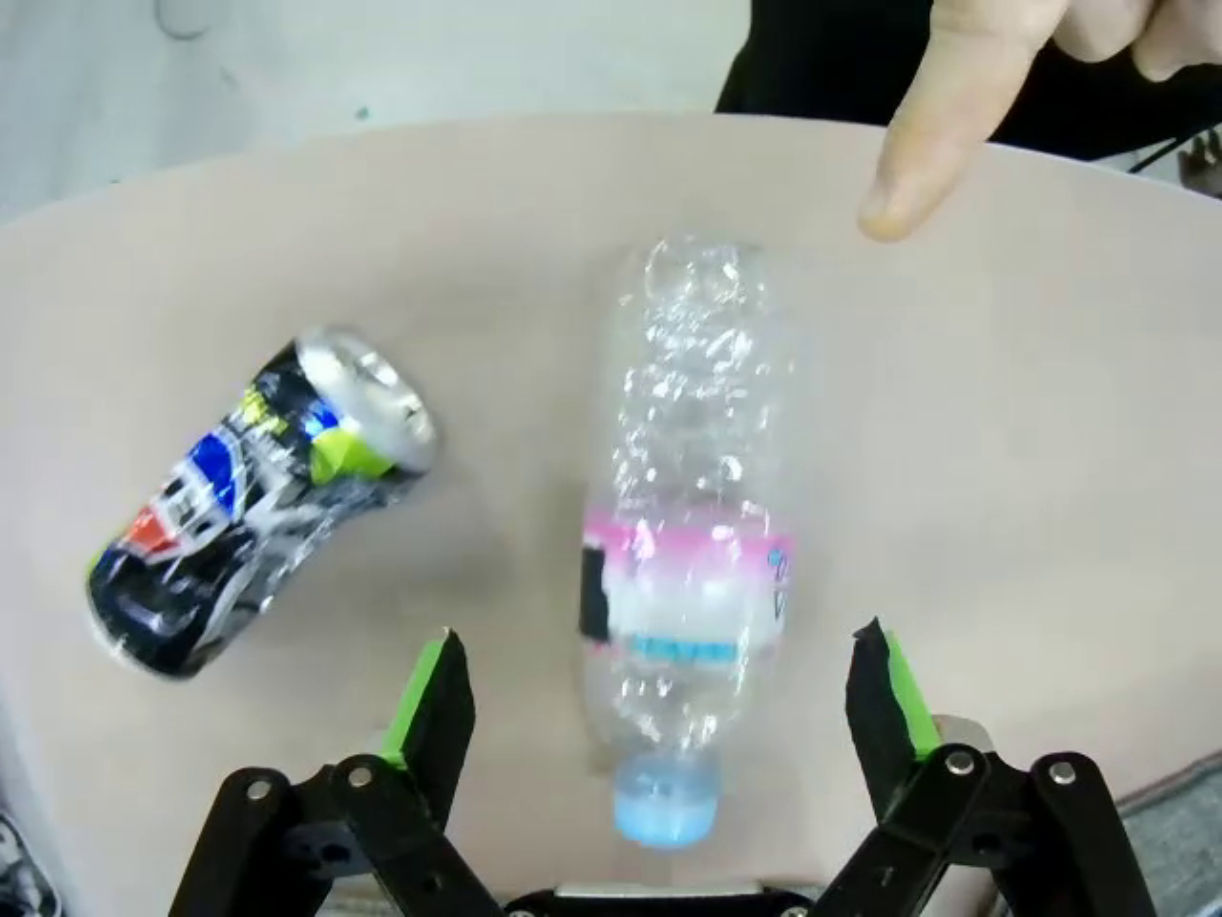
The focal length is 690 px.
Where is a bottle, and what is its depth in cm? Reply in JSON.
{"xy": [684, 554], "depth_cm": 16.7}
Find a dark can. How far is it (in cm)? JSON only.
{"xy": [329, 438], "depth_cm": 16.0}
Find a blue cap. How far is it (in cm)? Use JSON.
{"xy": [669, 793], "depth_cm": 18.5}
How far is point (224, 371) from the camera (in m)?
0.20
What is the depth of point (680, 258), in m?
0.17
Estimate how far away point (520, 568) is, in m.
0.21
